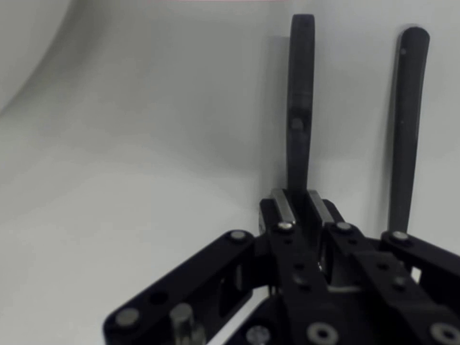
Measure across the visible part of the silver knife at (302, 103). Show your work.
Real span ≈ 1.2 cm
Edge pixels: (286, 103), (312, 104)
Span in pixels = √((312 − 286)² + (104 − 103)²) = 26 px
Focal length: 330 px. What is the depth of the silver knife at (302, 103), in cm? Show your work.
Depth = focal length × real span ÷ span in pixels = 330 × 1.2 ÷ 26 = 15.2 cm
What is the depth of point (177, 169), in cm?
15.8
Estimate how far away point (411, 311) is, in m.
0.075
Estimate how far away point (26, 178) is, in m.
0.150
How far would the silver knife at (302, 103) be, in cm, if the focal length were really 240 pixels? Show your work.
Depth = focal length × real span ÷ span in pixels = 240 × 1.2 ÷ 26 = 11.1 cm
